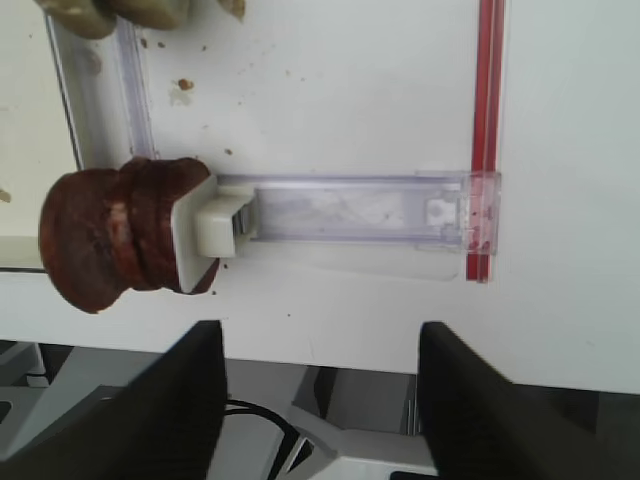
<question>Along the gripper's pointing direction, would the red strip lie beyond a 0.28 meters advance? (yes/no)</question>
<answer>no</answer>
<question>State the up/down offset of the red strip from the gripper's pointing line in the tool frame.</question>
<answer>up by 0.037 meters</answer>
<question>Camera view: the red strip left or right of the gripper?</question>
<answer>right</answer>
